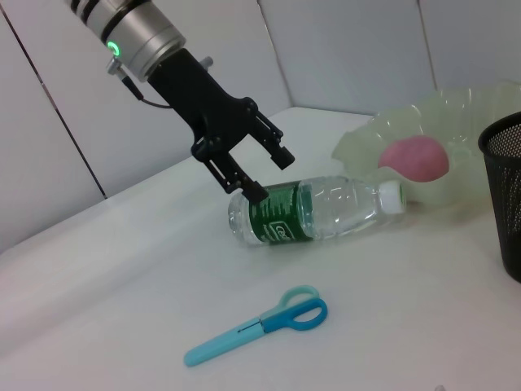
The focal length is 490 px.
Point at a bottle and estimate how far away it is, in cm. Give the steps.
Position in the image: (321, 208)
Edge pixels: (229, 224), (402, 193)
Size in the image = √((402 − 229)² + (224 − 193)²) = 176 px
Actual size ≈ 17.9 cm
Distance = focal length × actual size / size in the image = 490 × 17.9 / 176 = 49.8 cm
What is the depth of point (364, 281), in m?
0.421
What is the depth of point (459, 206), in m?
0.473
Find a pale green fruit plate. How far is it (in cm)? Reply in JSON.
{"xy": [454, 116], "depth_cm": 58.2}
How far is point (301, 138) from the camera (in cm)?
80.9
